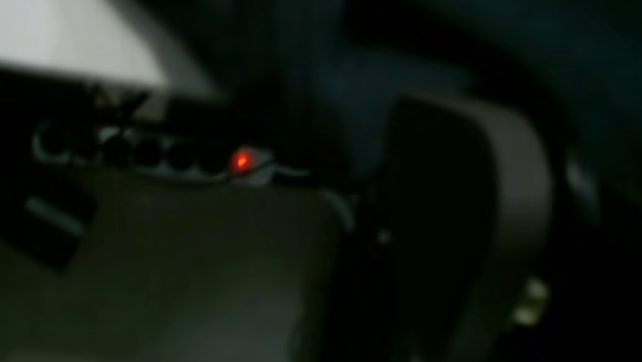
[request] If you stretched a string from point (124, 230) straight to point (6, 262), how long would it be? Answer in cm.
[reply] They're about 19.0 cm apart.
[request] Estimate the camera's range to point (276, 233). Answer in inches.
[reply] 37.3 in.
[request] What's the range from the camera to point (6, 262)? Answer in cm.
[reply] Roughly 89.7 cm.
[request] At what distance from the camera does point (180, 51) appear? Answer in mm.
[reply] It's roughly 145 mm from the lens.
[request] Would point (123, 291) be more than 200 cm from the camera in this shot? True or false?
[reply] false
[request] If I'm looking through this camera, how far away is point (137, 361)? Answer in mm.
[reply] About 966 mm from the camera.
